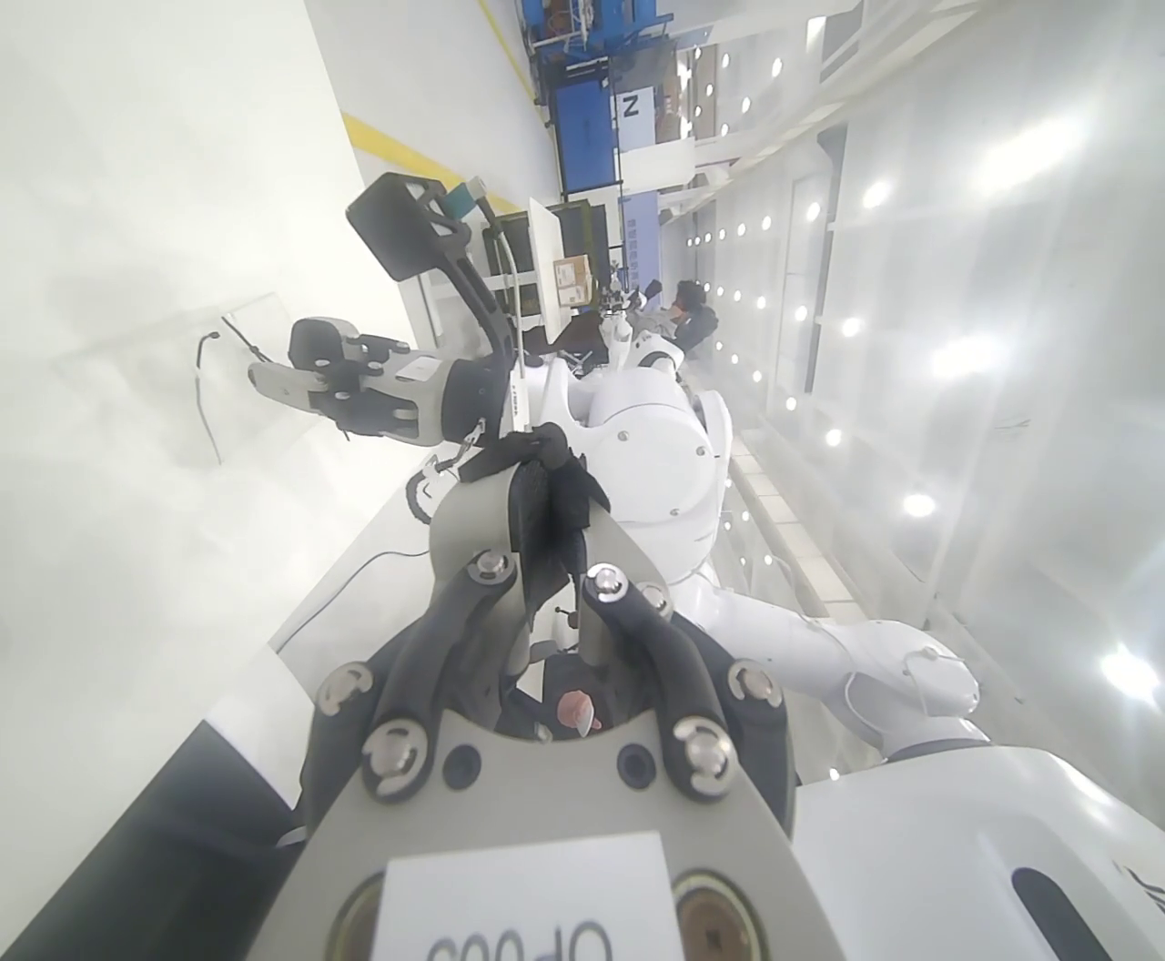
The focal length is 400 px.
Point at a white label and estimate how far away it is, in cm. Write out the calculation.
Pixel: (592, 899)
Opposite edges: (382, 896), (672, 896)
Size in pixels = 672 - 382 = 290 px
Physical size ~ 3.4 cm
Depth = focal length * physical size / size in pixels = 400 * 3.4 / 290 = 4.7 cm
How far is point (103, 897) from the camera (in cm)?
43.7
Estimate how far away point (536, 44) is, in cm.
408.9
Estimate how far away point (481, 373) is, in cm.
24.4
